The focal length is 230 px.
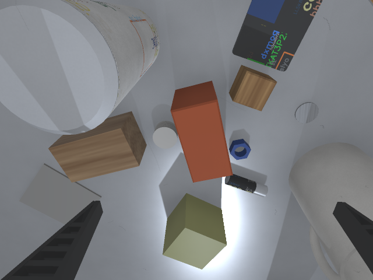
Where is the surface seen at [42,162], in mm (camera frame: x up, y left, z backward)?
(-27, 171, -267)

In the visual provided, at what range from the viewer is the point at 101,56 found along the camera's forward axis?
81mm

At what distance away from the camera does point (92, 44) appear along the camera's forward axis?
0.078 meters

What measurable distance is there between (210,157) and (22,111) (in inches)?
5.26

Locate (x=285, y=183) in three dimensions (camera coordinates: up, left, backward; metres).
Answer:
(-0.053, -0.120, -0.274)

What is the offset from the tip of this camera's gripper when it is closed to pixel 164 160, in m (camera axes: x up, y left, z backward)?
(0.006, 0.039, -0.161)

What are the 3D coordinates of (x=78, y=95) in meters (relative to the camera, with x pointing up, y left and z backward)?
(0.017, 0.041, -0.086)

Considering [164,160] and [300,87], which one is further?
[164,160]

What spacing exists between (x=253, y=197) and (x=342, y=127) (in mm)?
127

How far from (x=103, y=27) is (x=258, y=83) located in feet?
0.454

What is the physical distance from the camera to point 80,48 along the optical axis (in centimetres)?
7.8

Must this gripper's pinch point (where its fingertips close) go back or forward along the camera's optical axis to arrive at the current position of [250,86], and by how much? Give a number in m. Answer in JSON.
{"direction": "forward", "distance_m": 0.090}

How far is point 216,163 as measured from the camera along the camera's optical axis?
0.192 metres

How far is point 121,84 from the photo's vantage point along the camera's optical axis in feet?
0.303

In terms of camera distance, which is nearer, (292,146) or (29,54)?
(29,54)

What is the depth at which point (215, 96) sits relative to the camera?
0.571 ft

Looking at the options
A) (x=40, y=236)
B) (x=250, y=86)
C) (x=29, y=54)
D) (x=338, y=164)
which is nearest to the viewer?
(x=29, y=54)

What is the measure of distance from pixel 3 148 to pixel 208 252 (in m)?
0.263

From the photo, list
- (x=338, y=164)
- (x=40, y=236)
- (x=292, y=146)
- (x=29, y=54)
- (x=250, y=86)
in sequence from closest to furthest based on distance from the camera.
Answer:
1. (x=29, y=54)
2. (x=250, y=86)
3. (x=338, y=164)
4. (x=292, y=146)
5. (x=40, y=236)

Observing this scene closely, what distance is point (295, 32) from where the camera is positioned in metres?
0.194

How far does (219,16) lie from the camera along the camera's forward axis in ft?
0.623

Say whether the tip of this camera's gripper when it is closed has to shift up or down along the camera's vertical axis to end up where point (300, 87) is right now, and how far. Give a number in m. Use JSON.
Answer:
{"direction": "up", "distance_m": 0.080}

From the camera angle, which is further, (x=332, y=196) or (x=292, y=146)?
(x=292, y=146)

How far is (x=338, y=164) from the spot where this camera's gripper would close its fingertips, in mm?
176

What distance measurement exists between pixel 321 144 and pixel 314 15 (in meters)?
0.129

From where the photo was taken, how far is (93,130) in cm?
21.5

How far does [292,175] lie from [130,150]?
0.183m
